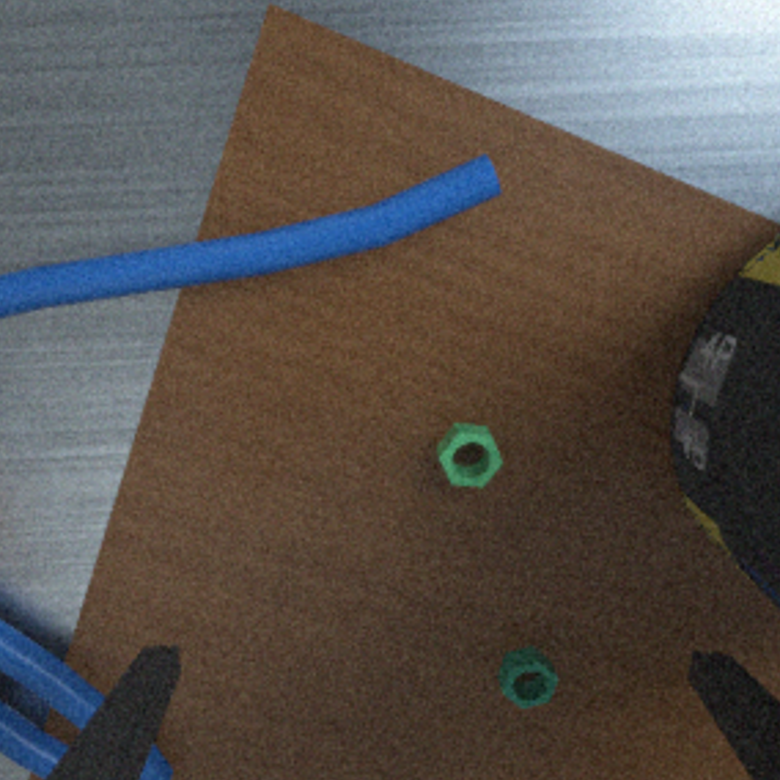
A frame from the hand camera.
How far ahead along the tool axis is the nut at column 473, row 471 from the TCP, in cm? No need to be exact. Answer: I'd say 3 cm.
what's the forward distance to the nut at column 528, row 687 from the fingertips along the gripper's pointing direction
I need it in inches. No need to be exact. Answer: About 1 in, forward only.
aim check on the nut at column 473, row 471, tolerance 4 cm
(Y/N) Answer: Y
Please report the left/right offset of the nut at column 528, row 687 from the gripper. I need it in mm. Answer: It's 22 mm to the right.
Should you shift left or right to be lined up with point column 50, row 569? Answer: Left, I think.
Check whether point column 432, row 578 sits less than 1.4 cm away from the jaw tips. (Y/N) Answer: N
